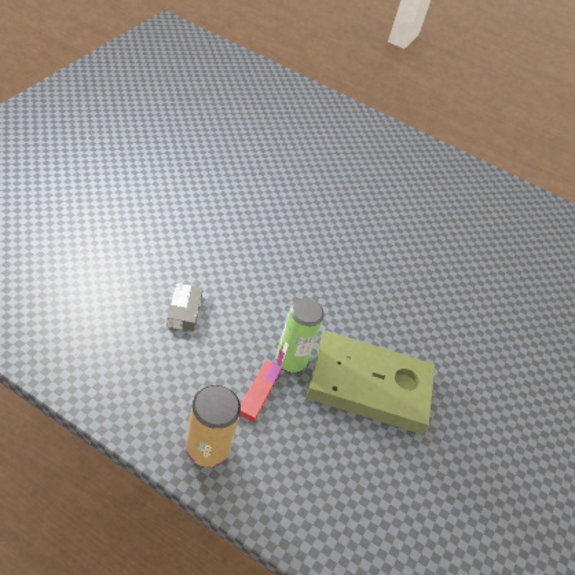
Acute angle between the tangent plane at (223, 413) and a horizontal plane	0 degrees
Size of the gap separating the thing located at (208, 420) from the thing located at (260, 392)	4 centimeters
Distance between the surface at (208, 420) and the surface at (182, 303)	29 centimeters
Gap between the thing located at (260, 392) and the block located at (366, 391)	5 centimeters
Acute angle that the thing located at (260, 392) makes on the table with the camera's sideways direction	67 degrees
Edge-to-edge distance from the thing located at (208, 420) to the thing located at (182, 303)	18 centimeters
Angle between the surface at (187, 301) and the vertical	90 degrees
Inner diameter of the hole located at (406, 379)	4 centimeters
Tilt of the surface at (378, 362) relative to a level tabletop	0 degrees
